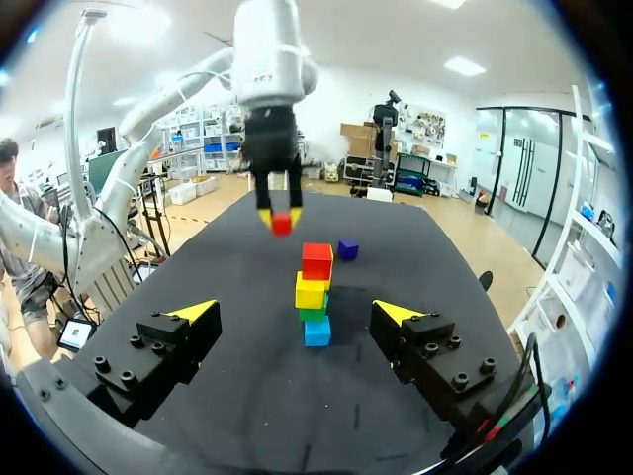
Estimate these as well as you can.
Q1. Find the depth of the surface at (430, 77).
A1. 319 centimeters.

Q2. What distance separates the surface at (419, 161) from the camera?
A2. 393 centimeters.

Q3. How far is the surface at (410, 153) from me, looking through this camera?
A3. 399 centimeters.

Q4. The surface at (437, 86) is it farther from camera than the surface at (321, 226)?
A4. Yes.

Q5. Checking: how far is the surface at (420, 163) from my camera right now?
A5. 394 centimeters.

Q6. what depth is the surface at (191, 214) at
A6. 252 centimeters.

